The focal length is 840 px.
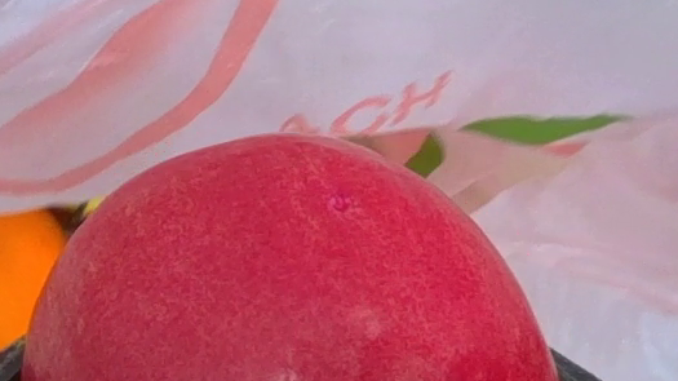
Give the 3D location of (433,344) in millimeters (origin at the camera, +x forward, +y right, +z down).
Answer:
(98, 11, 18)

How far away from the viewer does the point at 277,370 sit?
0.093m

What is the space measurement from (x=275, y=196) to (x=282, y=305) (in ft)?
0.057

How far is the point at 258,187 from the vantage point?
11.1 cm

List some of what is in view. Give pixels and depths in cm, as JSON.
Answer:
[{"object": "apple", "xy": [288, 363], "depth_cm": 9.4}]

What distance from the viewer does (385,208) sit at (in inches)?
4.33

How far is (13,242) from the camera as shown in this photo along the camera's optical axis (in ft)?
0.905

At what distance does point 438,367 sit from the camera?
97 millimetres

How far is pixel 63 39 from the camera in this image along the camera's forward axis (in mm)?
149

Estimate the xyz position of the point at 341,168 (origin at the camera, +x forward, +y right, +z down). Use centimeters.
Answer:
(11.6, 0.0, -0.3)

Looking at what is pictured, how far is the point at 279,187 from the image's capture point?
0.363ft

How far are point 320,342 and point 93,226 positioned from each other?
39 millimetres

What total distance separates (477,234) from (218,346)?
1.68 inches

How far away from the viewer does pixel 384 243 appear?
105mm
